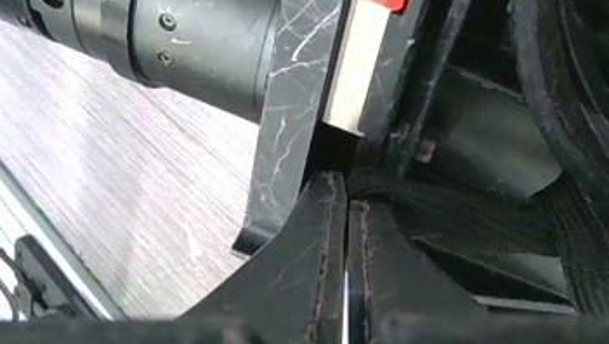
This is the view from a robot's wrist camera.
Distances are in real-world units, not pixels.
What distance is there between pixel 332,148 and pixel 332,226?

About 1.4 in

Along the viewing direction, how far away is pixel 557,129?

About 5.2 in

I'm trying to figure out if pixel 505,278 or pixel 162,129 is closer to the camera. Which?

Pixel 505,278

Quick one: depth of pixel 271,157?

About 5.6 in

